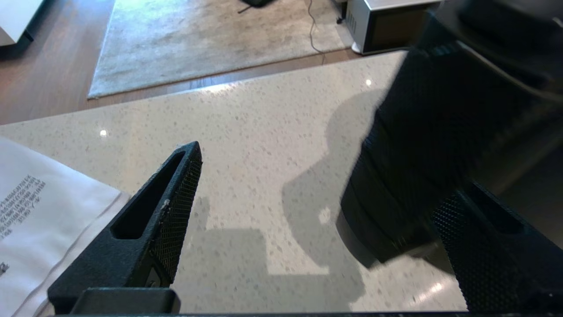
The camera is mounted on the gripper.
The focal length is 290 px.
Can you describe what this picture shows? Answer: A gripper reaches over a pale speckled countertop towards a dark ribbed object, with a printed white sheet to the left and a rug on a wooden floor in the background.
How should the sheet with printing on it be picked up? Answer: Gently by an edge, without creasing it.
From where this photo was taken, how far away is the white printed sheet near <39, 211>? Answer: 24.9 centimeters.
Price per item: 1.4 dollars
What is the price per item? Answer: The price per item is 1.4 dollars.
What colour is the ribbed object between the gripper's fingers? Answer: The ribbed object is black.
